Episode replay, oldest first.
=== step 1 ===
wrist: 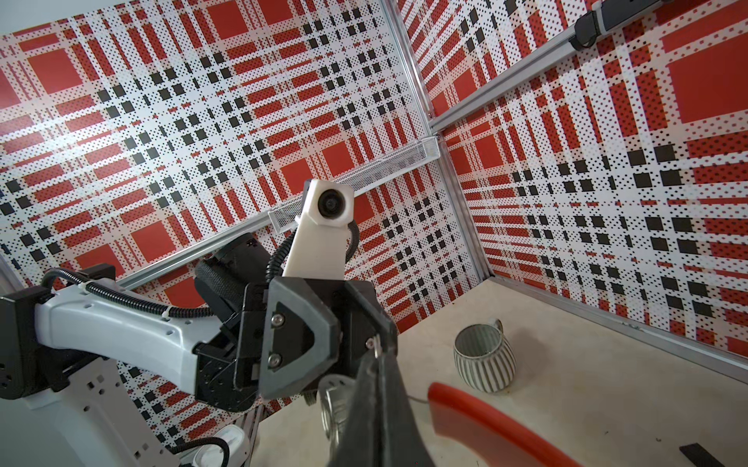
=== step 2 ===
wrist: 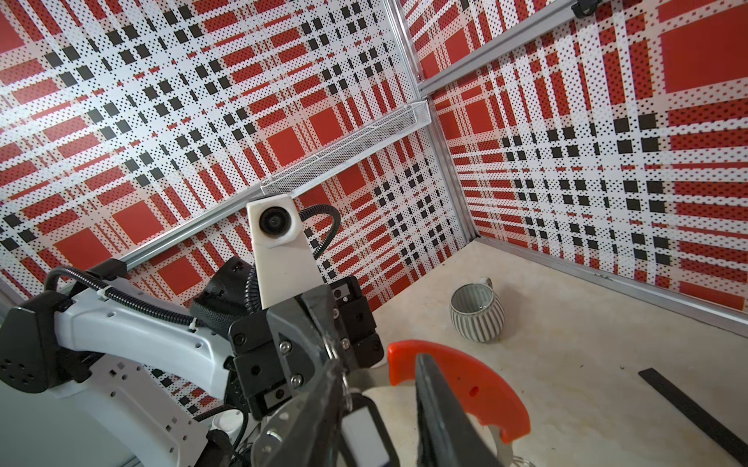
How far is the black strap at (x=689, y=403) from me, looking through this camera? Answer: ~31.6 cm
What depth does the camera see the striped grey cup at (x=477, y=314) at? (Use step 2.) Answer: ~47.6 cm
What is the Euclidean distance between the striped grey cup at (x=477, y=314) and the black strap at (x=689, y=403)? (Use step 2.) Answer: ~25.7 cm
